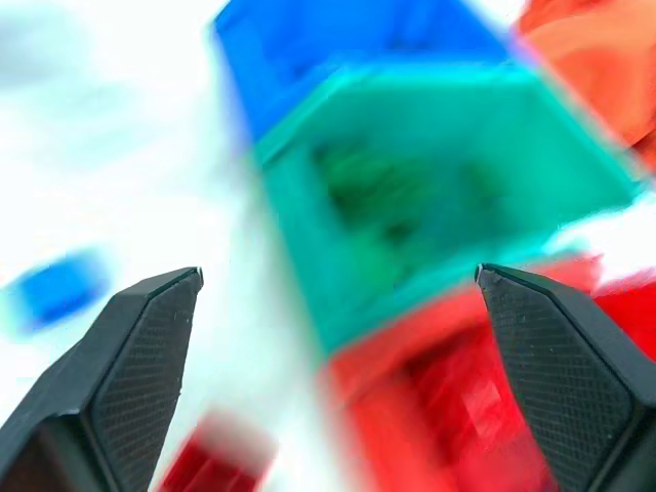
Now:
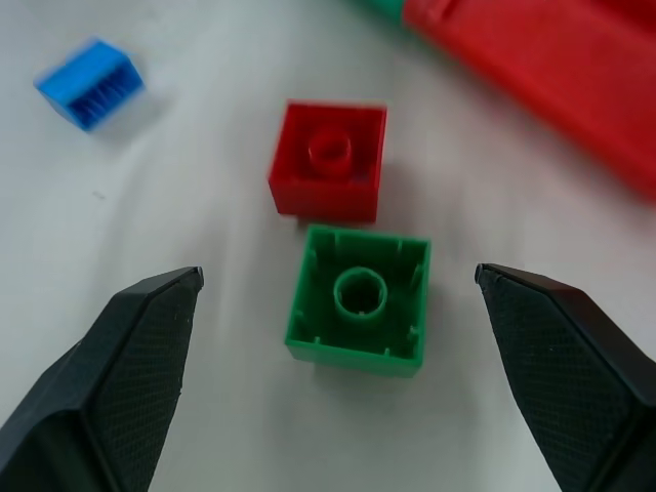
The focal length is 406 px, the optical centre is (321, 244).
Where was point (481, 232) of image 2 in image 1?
out of view
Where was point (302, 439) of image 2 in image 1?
out of view
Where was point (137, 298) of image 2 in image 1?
on the gripper
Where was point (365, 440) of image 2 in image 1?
out of view
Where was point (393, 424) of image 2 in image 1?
out of view
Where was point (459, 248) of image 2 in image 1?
out of view
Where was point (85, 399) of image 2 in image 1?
on the gripper
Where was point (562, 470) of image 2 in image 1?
on the gripper
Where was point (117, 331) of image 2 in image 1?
on the gripper
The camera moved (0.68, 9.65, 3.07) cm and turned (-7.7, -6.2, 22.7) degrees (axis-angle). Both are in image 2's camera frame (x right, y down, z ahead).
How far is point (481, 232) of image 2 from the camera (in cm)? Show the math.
In image 1: out of view, so can't triangulate
Estimated depth ~ 12.7 cm
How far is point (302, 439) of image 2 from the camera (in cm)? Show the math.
In image 1: out of view, so can't triangulate
Estimated depth ~ 10.6 cm
